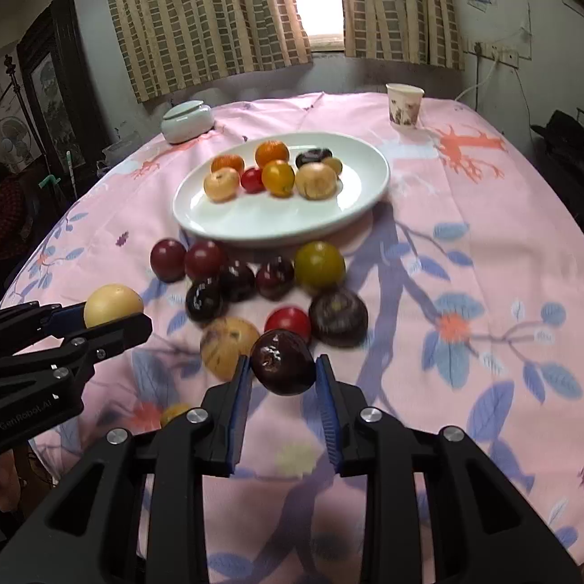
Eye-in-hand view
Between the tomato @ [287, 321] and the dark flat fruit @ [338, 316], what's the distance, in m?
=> approximately 0.034m
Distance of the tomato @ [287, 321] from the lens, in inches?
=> approximately 6.9in
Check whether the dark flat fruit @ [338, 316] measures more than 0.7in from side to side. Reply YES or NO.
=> YES
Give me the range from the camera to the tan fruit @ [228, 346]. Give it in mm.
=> approximately 165mm
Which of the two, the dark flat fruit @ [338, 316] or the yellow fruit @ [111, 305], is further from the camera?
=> the dark flat fruit
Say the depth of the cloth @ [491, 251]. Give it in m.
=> approximately 0.206m
